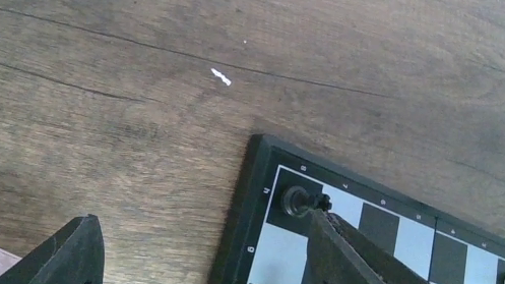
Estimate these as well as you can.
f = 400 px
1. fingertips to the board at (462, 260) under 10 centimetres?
No.
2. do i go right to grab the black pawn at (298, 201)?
Yes.
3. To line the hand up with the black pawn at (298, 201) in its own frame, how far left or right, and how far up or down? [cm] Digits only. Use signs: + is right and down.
[5.0, 7.2]
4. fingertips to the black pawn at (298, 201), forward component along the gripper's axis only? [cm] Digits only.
10.0
